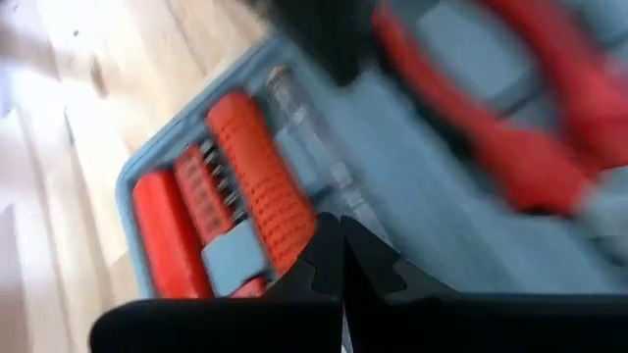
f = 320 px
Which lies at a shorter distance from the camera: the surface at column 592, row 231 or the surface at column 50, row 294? surface at column 592, row 231
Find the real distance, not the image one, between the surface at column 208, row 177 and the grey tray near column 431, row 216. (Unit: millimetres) 92
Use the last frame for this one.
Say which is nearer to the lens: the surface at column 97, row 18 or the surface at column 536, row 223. surface at column 536, row 223
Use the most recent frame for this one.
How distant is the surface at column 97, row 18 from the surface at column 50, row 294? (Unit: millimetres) 212
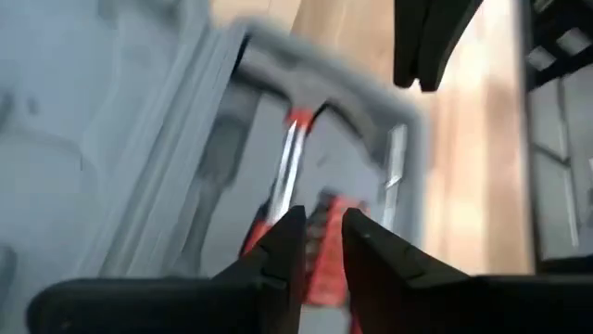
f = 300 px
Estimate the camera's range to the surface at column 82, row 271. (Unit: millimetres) 98
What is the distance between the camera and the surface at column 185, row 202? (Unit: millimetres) 115
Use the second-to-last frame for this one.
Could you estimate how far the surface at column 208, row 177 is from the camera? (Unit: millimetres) 140
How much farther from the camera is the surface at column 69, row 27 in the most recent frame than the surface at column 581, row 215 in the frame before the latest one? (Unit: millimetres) 22
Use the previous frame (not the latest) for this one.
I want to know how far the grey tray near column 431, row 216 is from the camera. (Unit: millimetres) 112
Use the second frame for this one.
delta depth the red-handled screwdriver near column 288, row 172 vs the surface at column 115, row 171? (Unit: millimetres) 24
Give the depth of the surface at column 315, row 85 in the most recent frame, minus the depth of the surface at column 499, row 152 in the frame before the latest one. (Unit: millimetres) 46
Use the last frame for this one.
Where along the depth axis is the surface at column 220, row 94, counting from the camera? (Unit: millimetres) 128
